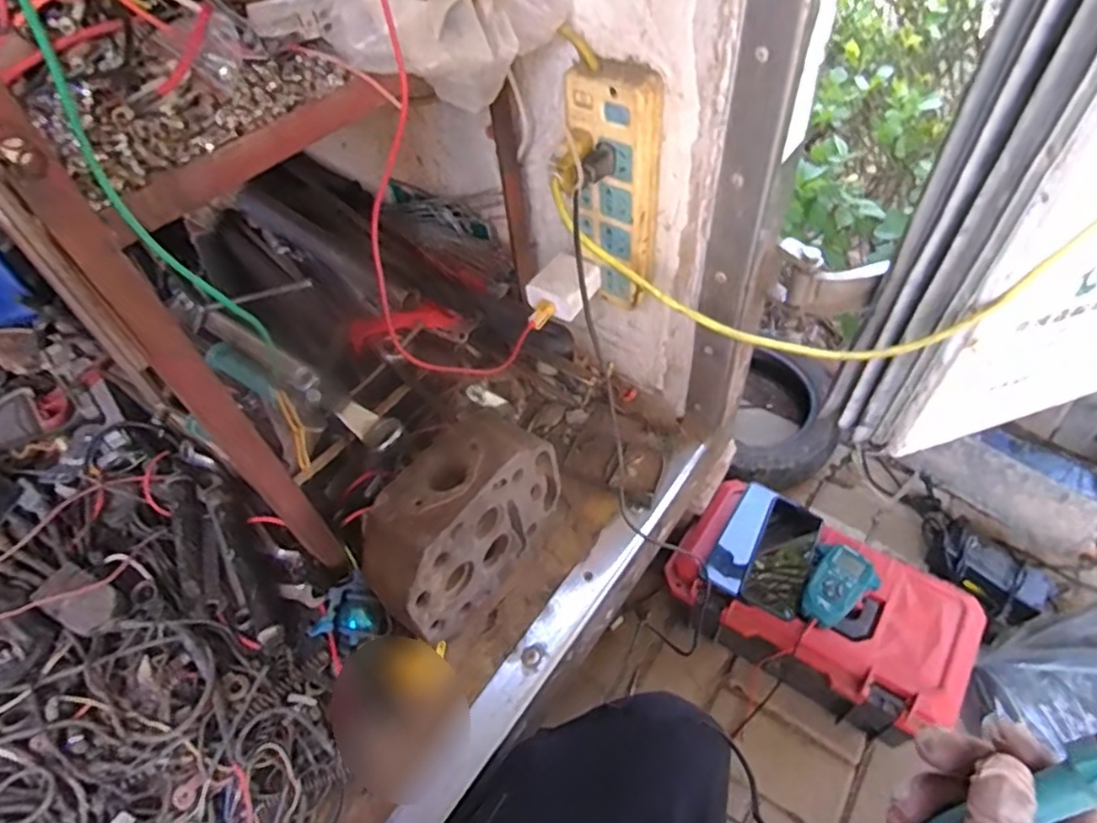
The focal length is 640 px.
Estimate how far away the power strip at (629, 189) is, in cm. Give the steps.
Edge pixels: (613, 61), (613, 299)
True size ≈ 21.8 cm
Size in the image = 299 - 61 = 238 px
Distance = focal length × true size / size in the image = 640 × 21.8 / 238 = 58.6 cm
